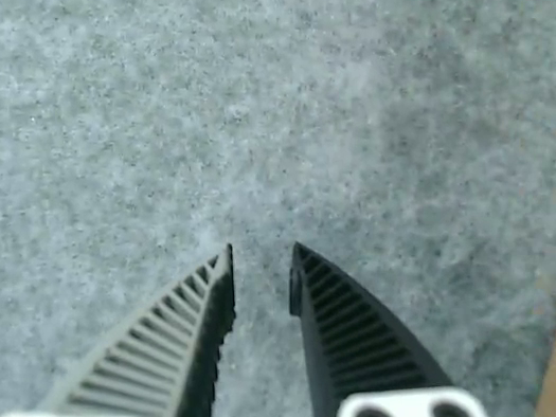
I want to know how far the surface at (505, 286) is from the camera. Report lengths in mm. Around 159 millimeters.
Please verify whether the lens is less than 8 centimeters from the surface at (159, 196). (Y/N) N.
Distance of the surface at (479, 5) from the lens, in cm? Around 16.9 centimeters.
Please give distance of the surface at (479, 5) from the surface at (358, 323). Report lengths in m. Around 0.129 meters.
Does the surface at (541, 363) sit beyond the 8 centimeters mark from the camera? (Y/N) Y.
